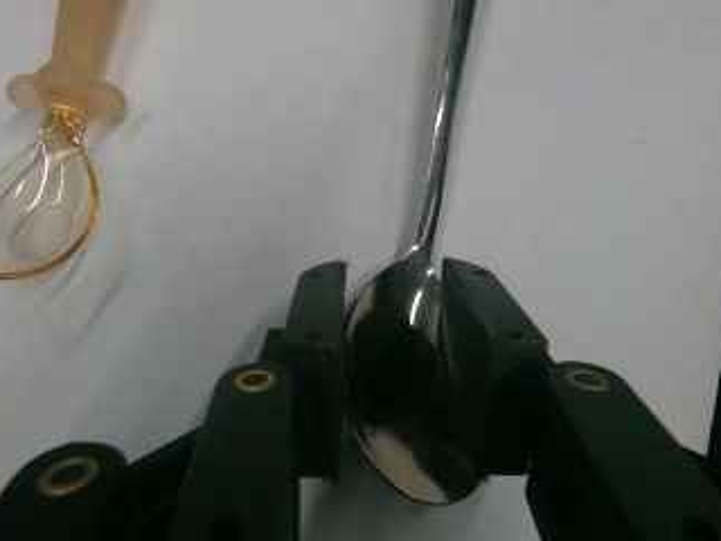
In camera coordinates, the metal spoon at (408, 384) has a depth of 91 millimetres.
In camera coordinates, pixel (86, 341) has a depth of 109 millimetres.
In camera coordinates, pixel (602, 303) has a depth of 122 millimetres.
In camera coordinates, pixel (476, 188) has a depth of 131 millimetres.
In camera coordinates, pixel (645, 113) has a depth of 143 millimetres.
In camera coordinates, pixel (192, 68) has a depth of 137 millimetres.
